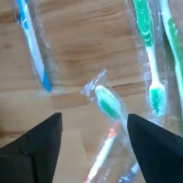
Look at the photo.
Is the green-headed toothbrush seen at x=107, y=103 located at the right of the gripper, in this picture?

Yes.

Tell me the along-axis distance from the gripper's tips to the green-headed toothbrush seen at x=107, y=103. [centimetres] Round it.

Roughly 3 centimetres.

